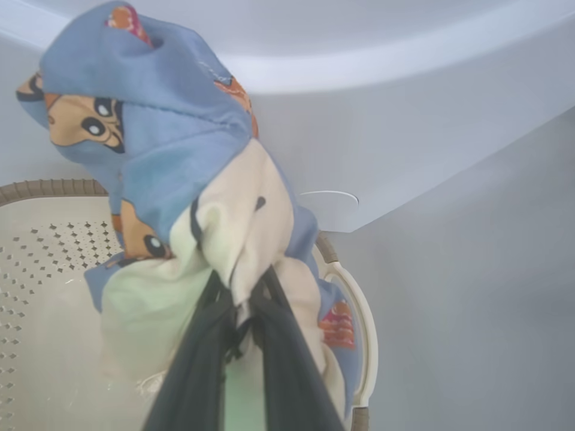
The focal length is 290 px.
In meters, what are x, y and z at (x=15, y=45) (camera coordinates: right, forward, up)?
(-0.135, 0.129, 0.086)

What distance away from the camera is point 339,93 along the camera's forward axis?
0.640 ft

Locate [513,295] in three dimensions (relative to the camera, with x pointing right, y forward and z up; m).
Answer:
(0.449, 0.614, -0.160)

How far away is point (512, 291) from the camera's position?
24.24 inches

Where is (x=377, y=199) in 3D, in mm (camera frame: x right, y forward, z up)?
(103, 354, 18)

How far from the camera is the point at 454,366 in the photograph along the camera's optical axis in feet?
1.533

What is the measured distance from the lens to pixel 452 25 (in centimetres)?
17.8

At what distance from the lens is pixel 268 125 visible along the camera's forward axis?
0.693ft

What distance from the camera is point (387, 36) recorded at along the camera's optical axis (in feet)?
0.591

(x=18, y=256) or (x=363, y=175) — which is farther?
(x=363, y=175)

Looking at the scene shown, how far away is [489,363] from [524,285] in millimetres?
233

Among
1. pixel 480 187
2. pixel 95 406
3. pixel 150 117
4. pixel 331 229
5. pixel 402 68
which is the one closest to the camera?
pixel 150 117

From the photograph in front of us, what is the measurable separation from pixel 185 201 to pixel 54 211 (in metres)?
0.188

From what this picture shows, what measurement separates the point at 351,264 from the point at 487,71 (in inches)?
12.48

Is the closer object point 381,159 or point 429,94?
point 429,94

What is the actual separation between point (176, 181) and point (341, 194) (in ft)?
0.865

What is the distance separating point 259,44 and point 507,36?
0.458 feet

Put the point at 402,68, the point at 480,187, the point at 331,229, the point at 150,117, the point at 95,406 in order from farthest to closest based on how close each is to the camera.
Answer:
the point at 480,187, the point at 331,229, the point at 95,406, the point at 402,68, the point at 150,117

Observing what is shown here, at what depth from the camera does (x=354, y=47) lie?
0.183 m

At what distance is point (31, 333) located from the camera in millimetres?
246

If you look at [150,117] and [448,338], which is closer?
[150,117]

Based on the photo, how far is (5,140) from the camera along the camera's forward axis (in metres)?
0.176

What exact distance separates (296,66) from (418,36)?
7.2cm
